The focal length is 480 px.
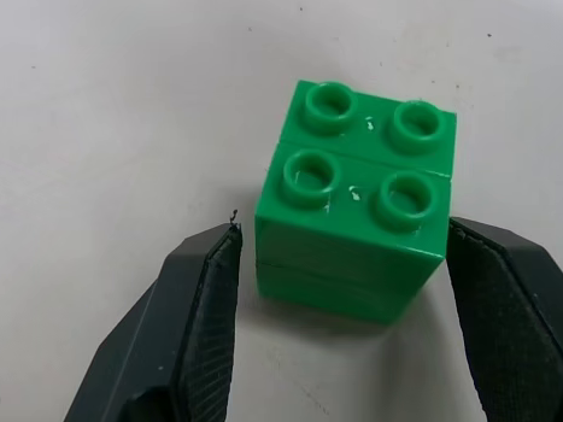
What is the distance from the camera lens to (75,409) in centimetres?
6.0

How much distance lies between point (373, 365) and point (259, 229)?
4.1 cm

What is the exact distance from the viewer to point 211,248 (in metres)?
0.093

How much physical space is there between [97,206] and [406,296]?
3.17 inches

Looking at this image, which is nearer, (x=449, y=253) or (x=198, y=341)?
(x=198, y=341)

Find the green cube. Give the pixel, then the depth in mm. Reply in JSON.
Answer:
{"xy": [353, 205], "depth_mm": 86}

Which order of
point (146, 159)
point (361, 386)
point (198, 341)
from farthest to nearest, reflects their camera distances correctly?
point (146, 159)
point (361, 386)
point (198, 341)

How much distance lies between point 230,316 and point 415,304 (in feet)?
0.142

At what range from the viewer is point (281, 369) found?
0.102 metres

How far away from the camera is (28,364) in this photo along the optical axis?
0.342 feet

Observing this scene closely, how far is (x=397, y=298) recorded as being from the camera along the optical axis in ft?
0.308

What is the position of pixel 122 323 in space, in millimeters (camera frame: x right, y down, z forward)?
(-24, 17, 71)

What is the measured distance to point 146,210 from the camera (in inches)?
4.84

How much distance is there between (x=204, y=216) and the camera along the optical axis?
12.1cm

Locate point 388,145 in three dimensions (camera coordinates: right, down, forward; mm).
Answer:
(21, -13, 93)

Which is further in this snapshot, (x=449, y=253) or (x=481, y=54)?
(x=481, y=54)

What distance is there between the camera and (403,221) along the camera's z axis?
0.263 ft
